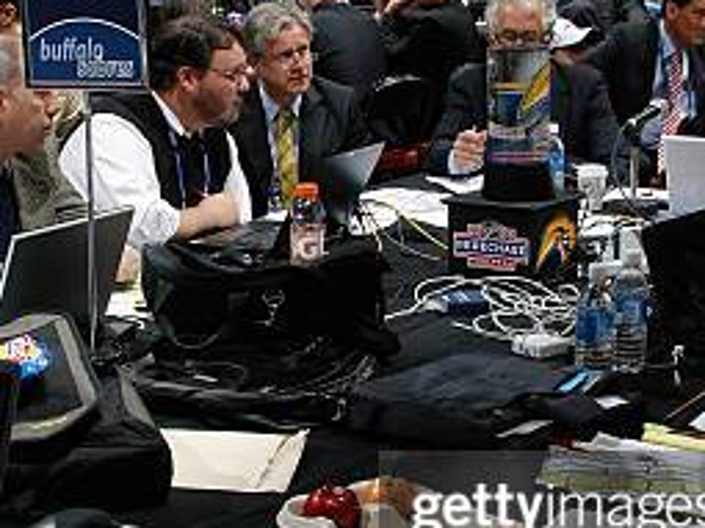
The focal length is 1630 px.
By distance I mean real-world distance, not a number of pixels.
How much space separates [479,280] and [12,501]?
1.91 m

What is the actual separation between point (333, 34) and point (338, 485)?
5.40m

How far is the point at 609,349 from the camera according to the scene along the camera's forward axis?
11.3ft

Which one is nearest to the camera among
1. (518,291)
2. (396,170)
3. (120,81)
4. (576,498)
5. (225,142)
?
(576,498)

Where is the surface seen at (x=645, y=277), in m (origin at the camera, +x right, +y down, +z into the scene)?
(0.62, 0.03, 3.53)

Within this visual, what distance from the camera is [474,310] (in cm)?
392

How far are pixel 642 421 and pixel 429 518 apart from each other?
745 millimetres

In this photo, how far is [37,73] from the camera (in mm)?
3345

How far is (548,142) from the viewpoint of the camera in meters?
4.18

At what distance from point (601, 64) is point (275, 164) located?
8.61 feet

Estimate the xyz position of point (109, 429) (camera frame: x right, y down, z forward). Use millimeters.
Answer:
(-398, 272, 2651)

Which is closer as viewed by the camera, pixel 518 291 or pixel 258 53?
pixel 518 291

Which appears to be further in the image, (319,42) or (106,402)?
(319,42)

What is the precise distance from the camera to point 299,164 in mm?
5432

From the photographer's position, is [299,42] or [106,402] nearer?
[106,402]

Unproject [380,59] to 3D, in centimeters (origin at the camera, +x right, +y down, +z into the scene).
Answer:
(13, -100, 813)

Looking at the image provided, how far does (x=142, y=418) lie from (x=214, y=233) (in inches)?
71.2

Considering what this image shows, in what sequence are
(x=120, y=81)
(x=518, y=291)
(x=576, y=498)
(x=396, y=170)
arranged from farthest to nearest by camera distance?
(x=396, y=170)
(x=518, y=291)
(x=120, y=81)
(x=576, y=498)

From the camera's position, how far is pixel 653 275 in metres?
3.69

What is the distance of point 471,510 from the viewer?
2508 millimetres

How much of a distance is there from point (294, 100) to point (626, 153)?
1.27 meters

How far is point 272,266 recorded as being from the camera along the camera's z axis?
3286 mm

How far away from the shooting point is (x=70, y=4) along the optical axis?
3301mm
